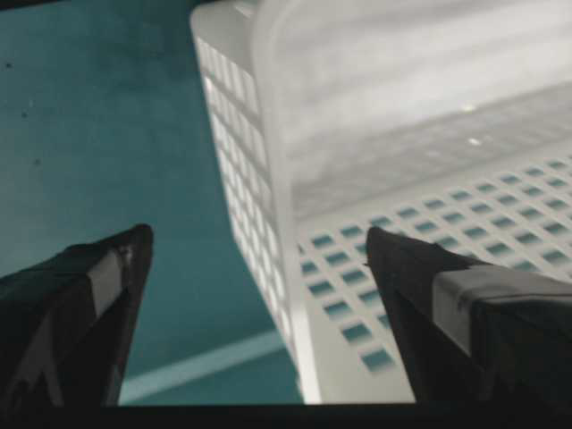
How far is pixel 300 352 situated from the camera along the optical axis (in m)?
0.163

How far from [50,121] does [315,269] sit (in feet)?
0.432

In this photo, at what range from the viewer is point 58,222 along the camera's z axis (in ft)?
0.828

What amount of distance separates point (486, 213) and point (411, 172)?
0.047 metres

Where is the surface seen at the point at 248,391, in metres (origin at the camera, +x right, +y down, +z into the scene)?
(-0.016, 0.103, 0.323)

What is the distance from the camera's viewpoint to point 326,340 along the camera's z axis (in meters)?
0.219

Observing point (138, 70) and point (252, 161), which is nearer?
point (252, 161)

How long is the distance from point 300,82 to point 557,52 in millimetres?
157

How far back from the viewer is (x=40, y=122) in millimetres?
236

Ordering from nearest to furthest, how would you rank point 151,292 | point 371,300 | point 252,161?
point 252,161, point 371,300, point 151,292

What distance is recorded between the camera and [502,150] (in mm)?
325

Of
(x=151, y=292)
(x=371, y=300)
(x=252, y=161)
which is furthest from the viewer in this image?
(x=151, y=292)

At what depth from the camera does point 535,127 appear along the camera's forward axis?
1.080ft

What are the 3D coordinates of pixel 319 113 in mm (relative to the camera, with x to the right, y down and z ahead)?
(21, -48, 280)

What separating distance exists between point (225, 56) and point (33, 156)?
4.10 inches

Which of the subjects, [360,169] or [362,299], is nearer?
[362,299]

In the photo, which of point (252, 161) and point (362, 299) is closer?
point (252, 161)

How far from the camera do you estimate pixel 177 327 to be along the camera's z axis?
293 mm

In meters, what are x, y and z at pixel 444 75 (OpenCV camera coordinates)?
(0.088, -0.071, 0.298)

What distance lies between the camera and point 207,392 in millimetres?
314

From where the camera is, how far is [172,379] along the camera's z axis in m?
0.303

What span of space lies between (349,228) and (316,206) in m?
0.021

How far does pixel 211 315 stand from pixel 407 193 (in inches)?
4.85
